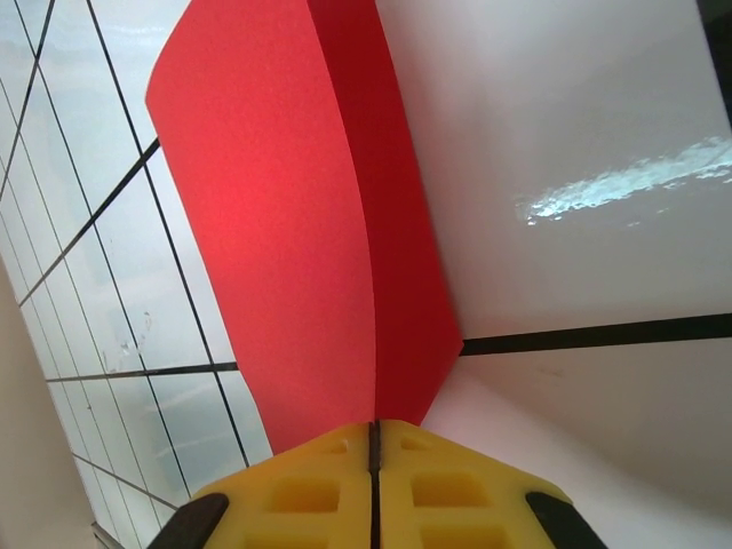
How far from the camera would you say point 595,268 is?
0.083 meters

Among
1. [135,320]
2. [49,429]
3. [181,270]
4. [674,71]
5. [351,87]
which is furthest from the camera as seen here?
[49,429]

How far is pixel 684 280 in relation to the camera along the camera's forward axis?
74mm

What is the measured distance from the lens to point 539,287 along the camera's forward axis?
0.299 feet

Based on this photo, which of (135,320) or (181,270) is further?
(135,320)

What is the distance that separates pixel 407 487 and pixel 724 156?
67mm

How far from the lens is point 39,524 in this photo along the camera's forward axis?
0.577 metres

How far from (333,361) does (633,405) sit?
71 millimetres

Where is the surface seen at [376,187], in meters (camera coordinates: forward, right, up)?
(0.097, 0.002, 0.020)

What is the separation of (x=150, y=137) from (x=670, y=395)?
0.203 metres

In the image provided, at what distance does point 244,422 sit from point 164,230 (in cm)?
9.5

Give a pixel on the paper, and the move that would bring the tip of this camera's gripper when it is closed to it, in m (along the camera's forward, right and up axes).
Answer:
[286, 229], offset (0.033, -0.024, 0.048)

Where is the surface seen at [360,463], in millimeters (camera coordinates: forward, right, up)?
(71, -1, -29)

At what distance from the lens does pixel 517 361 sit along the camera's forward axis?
0.324 feet

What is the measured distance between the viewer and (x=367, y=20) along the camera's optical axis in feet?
0.313

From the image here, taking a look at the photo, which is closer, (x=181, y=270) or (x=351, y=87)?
(x=351, y=87)

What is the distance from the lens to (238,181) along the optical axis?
0.139 meters

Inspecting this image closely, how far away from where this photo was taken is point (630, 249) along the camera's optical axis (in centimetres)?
7.8
